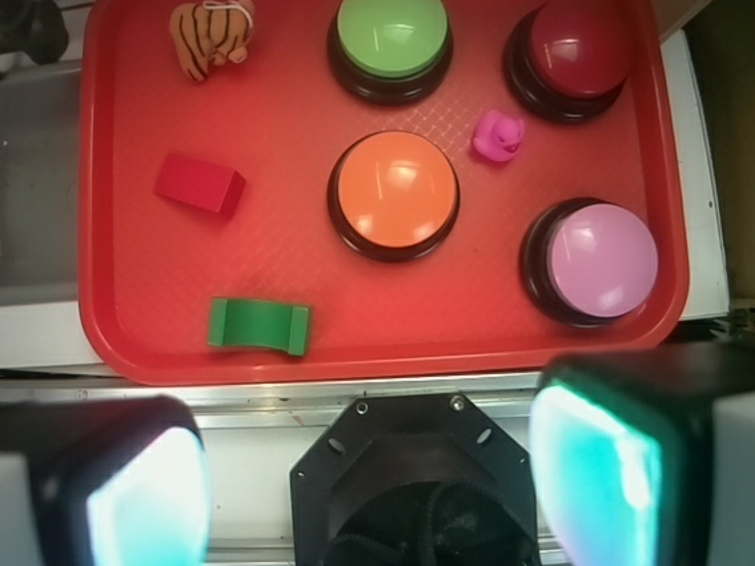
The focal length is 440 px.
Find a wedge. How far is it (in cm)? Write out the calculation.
Location: (199, 184)
Endpoints: (192, 208), (207, 162)
Size in pixels = √((207 - 192)² + (208 - 162)²) = 48 px
True size ≈ 3.2 cm
Distance = focal length · true size / size in pixels = 440 · 3.2 / 48 = 29.3 cm
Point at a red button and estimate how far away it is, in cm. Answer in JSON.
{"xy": [578, 53], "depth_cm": 27.7}
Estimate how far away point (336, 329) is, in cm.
29.3
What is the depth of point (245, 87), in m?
0.304
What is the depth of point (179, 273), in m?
0.294
